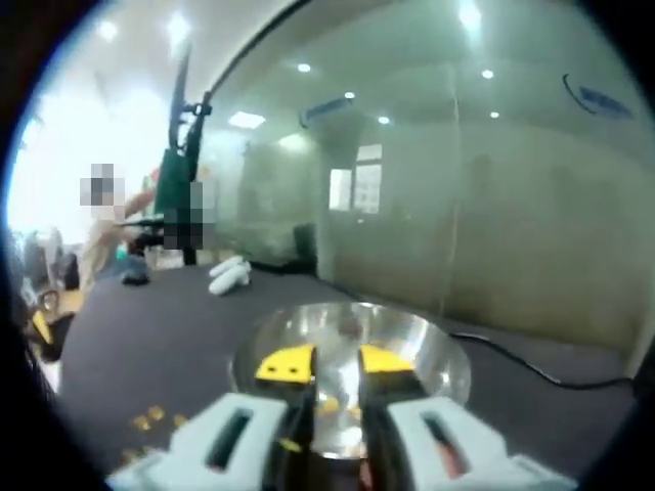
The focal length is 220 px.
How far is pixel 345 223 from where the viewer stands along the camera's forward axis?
1.970ft

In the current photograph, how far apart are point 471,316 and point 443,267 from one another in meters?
0.126

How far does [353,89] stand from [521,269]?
0.621m

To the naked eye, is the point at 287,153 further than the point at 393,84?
Yes

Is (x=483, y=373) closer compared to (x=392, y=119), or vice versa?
(x=483, y=373)

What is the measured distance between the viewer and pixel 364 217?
549mm

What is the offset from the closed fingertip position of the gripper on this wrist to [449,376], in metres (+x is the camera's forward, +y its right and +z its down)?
(0.016, 0.086, 0.056)

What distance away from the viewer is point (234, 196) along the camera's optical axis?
1111 millimetres

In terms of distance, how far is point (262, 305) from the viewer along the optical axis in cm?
43.4

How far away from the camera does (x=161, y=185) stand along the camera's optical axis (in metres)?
0.560

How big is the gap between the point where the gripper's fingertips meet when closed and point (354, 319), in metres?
0.119

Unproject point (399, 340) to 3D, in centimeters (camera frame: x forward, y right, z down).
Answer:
(21.5, 6.8, 10.1)

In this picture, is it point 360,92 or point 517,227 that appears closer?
point 517,227

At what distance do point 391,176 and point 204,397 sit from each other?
1.773ft

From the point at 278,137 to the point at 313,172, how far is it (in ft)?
0.931

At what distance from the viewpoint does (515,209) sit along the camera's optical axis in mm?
295

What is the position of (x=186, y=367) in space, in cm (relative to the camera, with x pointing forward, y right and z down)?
(20.4, -20.4, 16.2)

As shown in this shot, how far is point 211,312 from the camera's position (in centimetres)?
36.8

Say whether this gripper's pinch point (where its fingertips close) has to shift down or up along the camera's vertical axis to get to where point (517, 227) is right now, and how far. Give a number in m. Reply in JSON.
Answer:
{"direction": "up", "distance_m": 0.094}

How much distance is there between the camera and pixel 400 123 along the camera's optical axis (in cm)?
43.3

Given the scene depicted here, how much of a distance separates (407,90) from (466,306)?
1.694 feet

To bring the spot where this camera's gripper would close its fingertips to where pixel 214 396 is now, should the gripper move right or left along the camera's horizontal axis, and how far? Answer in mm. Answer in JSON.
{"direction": "left", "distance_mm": 154}

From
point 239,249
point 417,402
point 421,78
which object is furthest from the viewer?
point 239,249

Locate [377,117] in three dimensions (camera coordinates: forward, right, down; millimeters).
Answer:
(471, 101, -337)

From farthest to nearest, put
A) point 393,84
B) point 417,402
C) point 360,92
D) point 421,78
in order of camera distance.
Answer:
1. point 360,92
2. point 393,84
3. point 421,78
4. point 417,402

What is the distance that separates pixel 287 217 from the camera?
0.777 meters

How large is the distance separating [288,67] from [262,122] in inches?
11.86
